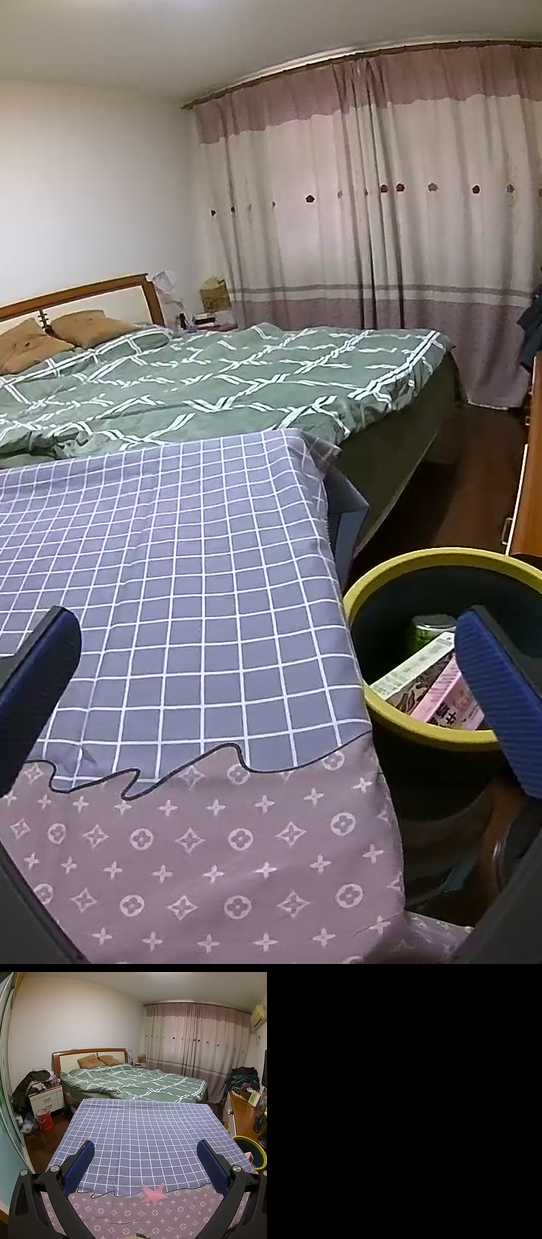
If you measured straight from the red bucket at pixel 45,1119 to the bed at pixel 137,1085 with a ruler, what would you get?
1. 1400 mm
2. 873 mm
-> 1.
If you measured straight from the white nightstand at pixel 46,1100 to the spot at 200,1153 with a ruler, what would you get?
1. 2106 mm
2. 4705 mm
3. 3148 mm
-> 1.
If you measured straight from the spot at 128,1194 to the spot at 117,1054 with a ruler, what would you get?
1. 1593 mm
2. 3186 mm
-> 2.
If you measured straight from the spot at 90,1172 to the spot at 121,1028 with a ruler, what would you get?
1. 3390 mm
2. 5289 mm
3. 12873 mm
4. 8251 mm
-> 1.
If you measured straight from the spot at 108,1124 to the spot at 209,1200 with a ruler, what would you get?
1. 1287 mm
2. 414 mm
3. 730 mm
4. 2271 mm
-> 2.
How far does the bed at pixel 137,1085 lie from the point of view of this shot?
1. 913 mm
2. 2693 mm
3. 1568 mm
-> 3.
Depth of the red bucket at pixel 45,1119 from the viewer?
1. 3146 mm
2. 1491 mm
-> 2.
